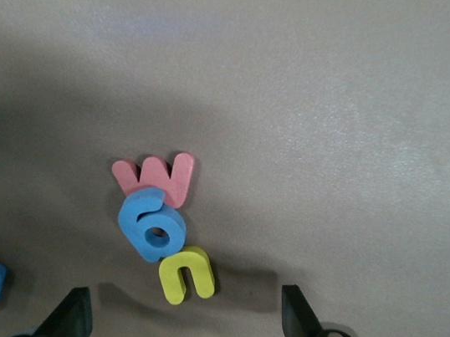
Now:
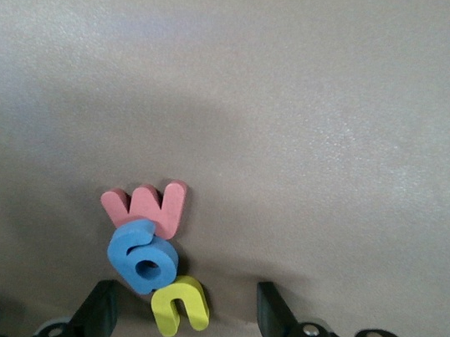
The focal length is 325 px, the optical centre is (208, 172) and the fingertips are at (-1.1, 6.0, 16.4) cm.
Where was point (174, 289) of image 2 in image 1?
[181, 257]
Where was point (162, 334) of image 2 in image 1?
[169, 303]
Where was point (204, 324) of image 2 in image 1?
[210, 292]
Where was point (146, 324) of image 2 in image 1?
[152, 301]
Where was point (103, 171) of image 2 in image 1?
[113, 143]
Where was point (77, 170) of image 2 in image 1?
[88, 140]
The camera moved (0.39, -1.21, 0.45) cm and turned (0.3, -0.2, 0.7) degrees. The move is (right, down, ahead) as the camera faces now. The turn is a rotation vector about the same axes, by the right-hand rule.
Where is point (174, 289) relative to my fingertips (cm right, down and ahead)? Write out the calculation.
In image 1: (181, 257)
Lens distortion: small
With the camera's turn undone = (181, 257) rotated by (-0.3, 0.2, -0.7) degrees = (183, 259)
Disparity in y = 259 - 289 = -30 px
Pixels from centre = 259 - 172 = 87 px
Depth = (focal length × move down - pixels from centre × move ahead) / disparity = (325 × (-1.21) - 87 × 0.45) / (-30) = (-393.25 - 39.15) / (-30) = -432.4 / (-30) = 14.4 cm
Right of the camera = (x - centre x) × depth / focal length = (174 - 208) × 14.4 / 325 = -1.5 cm
Down from the camera = (y - centre y) × depth / focal length = (289 - 172) × 14.4 / 325 = 5.2 cm
From the fingertips = (right, down, depth) - fingertips = (-1.5, 5.2, 14.4) - (-1.1, 6.0, 16.4) = (-0.4, -0.8, -2.0) cm
Between the fingers? yes
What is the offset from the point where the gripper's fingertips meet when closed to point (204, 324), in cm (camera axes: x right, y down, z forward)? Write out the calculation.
In image 1: (210, 292)
Lens distortion: small
With the camera's turn undone = (210, 292) rotated by (-0.3, 0.2, -0.7) degrees = (213, 294)
Disparity in y = 294 - 324 = -30 px
Pixels from centre = 294 - 172 = 122 px
Depth = (focal length × move down - pixels from centre × move ahead) / disparity = (325 × (-1.21) - 122 × 0.45) / (-30) = (-393.25 - 54.9) / (-30) = -448.15 / (-30) = 14.9 cm
Right of the camera = (x - centre x) × depth / focal length = (204 - 208) × 14.9 / 325 = -0.2 cm
Down from the camera = (y - centre y) × depth / focal length = (324 - 172) × 14.9 / 325 = 7.0 cm
From the fingertips = (right, down, depth) - fingertips = (-0.2, 7.0, 14.9) - (-1.1, 6.0, 16.4) = (0.9, 1.0, -1.5) cm
Between the fingers? yes
